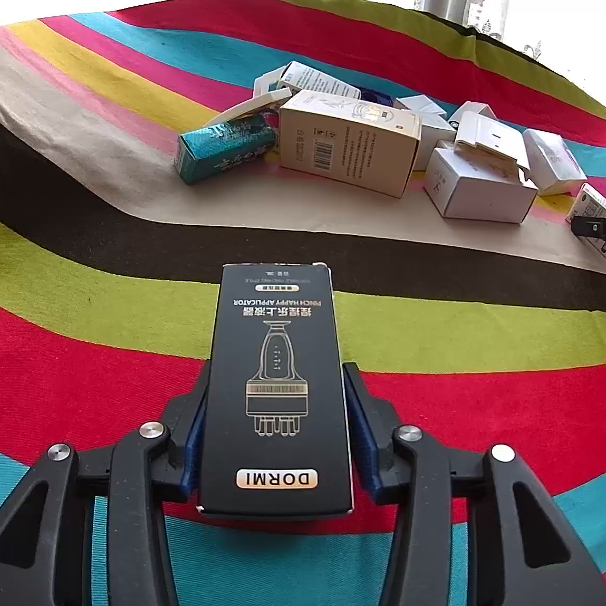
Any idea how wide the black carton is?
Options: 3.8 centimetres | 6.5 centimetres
3.8 centimetres
